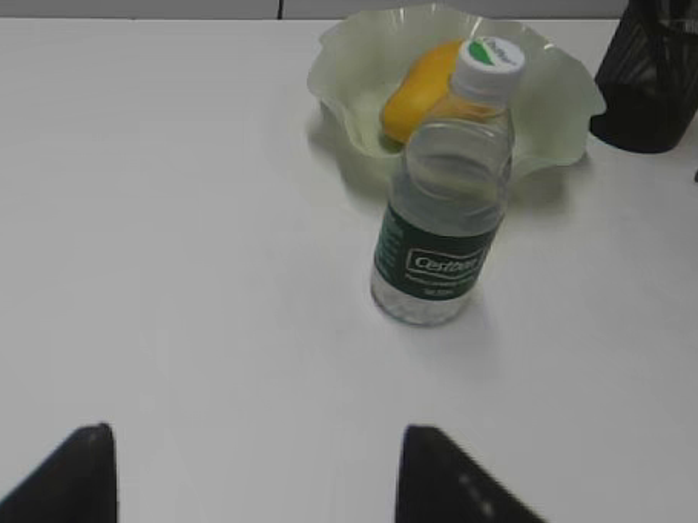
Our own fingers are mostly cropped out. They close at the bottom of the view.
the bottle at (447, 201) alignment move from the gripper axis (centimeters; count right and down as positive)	10.3, 2.6
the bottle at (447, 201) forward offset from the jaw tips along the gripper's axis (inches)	10.9
